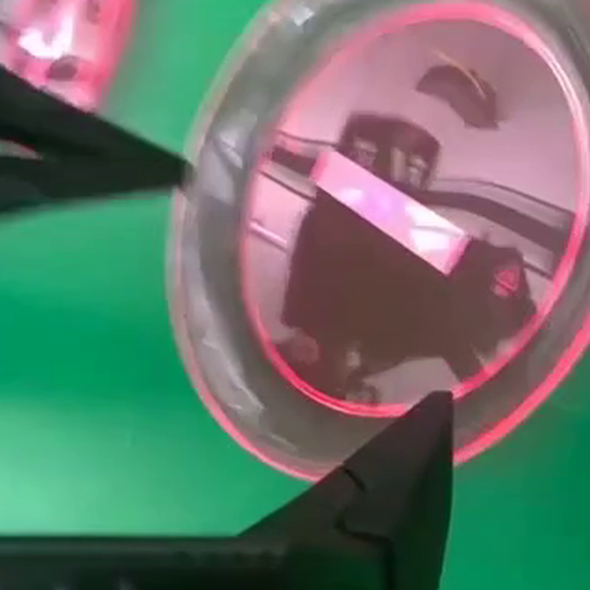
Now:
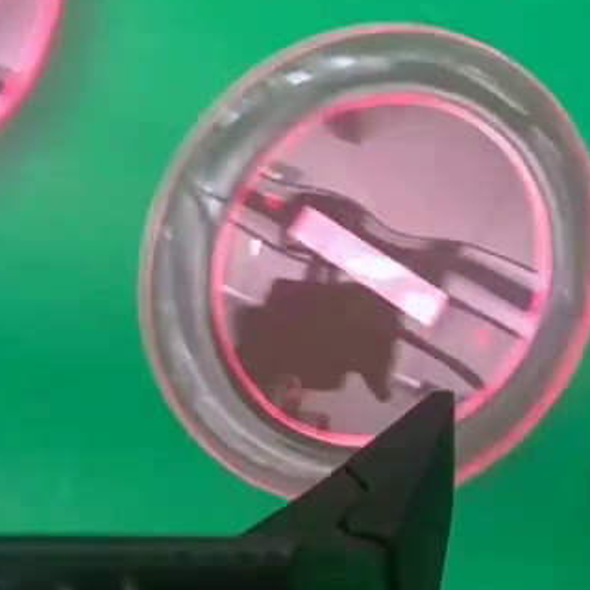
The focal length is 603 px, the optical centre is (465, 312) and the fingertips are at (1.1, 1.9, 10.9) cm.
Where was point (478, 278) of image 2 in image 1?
[503, 220]
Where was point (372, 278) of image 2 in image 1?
[396, 227]
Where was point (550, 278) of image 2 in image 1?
out of view
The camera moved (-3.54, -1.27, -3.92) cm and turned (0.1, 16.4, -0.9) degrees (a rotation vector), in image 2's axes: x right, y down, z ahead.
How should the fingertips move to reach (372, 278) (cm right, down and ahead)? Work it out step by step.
Same point in image 1: (396, 227)
Lens distortion: small
With the camera's turn undone = (396, 227) rotated by (-0.1, -16.4, 0.9) degrees = (211, 219)
Disparity in x = 211 - 372 = -161 px
Pixels from centre = 211 - 465 = -254 px
Depth = (focal length × move right - pixels from centre × move ahead) / disparity = (603 × (-3.54) - (-254) × (-3.92)) / (-161) = (-2134.62 - 995.68) / (-161) = -3130.3 / (-161) = 19.4 cm
Right of the camera = (x - centre x) × depth / focal length = (372 - 465) × 19.4 / 603 = -3.0 cm
Down from the camera = (y - centre y) × depth / focal length = (278 - 312) × 19.4 / 603 = -1.1 cm
Offset = (right, down, depth) - fingertips = (-3.0, -1.1, 19.4) - (1.1, 1.9, 10.9) = (-4.1, -3.0, 8.5) cm
Is that point where the fingertips would close? no
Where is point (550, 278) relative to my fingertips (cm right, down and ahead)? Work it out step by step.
Same point in image 1: out of view, so can't triangulate
Depth by eye ≈ 18.7 cm
Right of the camera = (x - centre x) × depth / focal length = (550 - 465) × 18.7 / 603 = 2.6 cm
Down from the camera = (y - centre y) × depth / focal length = (278 - 312) × 18.7 / 603 = -1.1 cm
Offset = (right, down, depth) - fingertips = (2.6, -1.1, 18.7) - (1.1, 1.9, 10.9) = (1.5, -3.0, 7.8) cm
Is that point where the fingertips would close? no
